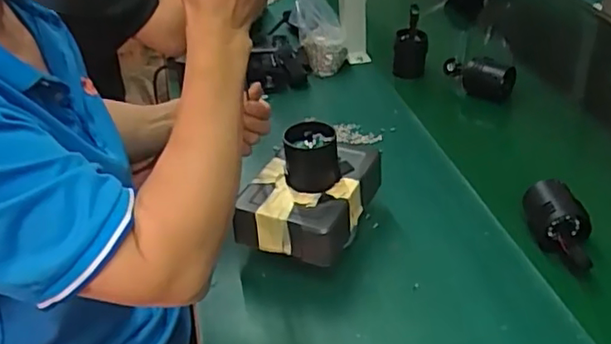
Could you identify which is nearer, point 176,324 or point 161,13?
point 176,324

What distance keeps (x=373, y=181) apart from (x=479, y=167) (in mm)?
1229

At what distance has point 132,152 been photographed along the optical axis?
77.7 centimetres

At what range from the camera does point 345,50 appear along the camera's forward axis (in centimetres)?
105.2

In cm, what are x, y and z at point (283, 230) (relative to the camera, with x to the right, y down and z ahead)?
(-2.1, 5.8, 59.9)

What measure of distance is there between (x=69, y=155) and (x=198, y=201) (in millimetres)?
102

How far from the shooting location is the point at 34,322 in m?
0.605

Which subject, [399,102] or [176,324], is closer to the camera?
[176,324]

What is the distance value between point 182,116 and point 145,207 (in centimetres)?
7.9

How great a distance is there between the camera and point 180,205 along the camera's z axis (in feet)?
1.603

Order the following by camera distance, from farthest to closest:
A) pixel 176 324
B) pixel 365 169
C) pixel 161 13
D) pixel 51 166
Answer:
1. pixel 161 13
2. pixel 176 324
3. pixel 365 169
4. pixel 51 166

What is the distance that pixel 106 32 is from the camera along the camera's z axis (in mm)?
1066

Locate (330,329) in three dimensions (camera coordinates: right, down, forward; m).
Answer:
(0.024, 0.150, 0.562)

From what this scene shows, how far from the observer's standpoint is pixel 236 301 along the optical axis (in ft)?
2.015

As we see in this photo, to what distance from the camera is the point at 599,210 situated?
48.94 inches

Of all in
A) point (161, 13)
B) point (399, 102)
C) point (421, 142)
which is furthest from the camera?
point (161, 13)

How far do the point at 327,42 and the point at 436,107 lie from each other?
0.738 feet

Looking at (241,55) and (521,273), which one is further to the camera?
(521,273)

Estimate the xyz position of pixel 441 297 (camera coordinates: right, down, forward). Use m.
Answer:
(0.136, 0.126, 0.585)

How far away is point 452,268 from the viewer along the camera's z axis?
616mm

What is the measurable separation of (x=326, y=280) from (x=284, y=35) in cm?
65.2

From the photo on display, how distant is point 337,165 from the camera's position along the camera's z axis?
629 millimetres

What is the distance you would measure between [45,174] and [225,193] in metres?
0.132
